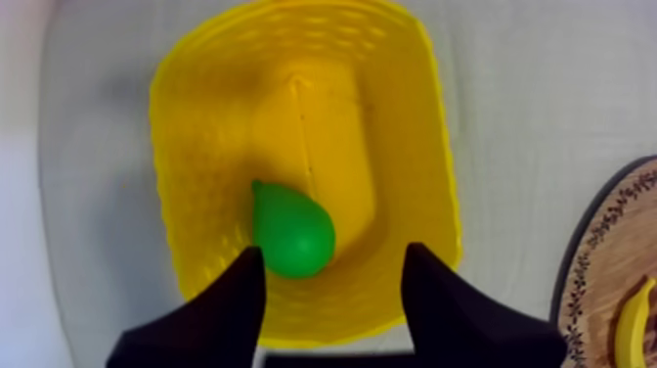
the yellow basket near (429, 147) compared to the surface at (605, 34), nearer: yellow basket near (429, 147)
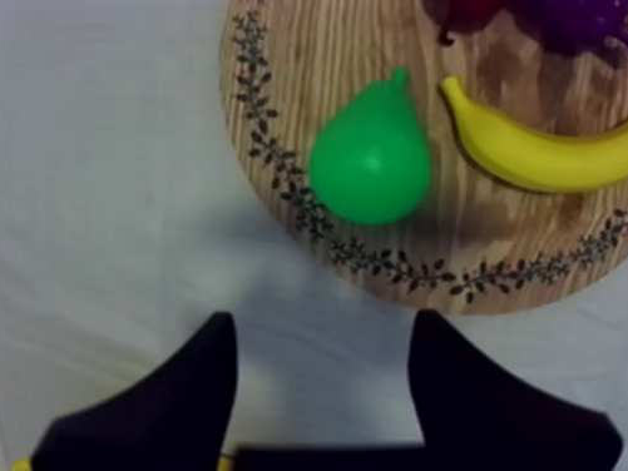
the surface at (28, 29) compared to the banana near (559, 143), nearer: banana near (559, 143)
